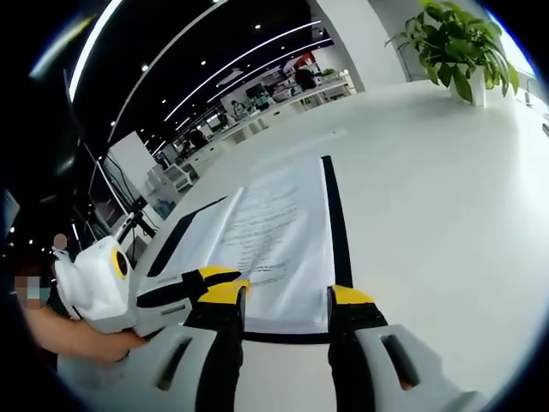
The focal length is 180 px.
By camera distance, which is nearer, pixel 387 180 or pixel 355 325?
pixel 355 325

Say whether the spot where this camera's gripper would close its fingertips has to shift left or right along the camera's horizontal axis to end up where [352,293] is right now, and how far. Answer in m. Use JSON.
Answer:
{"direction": "right", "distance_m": 0.037}

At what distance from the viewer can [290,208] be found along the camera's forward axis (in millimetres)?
258

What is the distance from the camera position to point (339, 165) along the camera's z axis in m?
0.300

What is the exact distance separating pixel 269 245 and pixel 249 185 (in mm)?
206

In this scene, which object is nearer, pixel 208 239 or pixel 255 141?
pixel 208 239

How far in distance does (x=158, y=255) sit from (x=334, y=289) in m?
0.500

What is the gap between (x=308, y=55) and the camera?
4325mm

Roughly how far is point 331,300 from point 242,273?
137 millimetres

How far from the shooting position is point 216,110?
511.3 centimetres

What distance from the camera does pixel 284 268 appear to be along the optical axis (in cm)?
17.6

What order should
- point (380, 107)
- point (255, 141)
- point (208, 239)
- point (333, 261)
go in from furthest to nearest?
1. point (255, 141)
2. point (380, 107)
3. point (208, 239)
4. point (333, 261)

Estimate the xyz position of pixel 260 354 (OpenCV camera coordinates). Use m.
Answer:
(-0.020, 0.130, 0.124)

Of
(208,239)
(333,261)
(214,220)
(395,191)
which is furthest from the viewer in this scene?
(214,220)

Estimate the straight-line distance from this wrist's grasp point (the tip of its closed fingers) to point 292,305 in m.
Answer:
0.024

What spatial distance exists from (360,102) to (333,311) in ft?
2.508

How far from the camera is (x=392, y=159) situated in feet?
0.786

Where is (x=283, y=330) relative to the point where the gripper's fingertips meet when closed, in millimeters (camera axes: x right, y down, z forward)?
(-3, 41, 4)

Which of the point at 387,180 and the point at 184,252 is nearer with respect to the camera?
the point at 387,180

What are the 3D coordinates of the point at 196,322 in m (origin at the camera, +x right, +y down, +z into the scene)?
(-0.040, 0.052, 0.065)

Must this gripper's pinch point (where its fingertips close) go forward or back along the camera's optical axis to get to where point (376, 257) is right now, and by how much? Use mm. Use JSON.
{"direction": "forward", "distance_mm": 22}

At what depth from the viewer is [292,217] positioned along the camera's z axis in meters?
0.237

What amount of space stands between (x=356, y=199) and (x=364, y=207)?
0.064 ft

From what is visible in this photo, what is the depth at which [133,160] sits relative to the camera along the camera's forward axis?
3.129 m

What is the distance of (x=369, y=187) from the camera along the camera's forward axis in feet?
0.726

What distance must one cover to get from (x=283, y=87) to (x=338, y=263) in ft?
17.046

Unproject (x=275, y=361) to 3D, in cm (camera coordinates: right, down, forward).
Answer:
(-0.5, 12.9, 11.4)
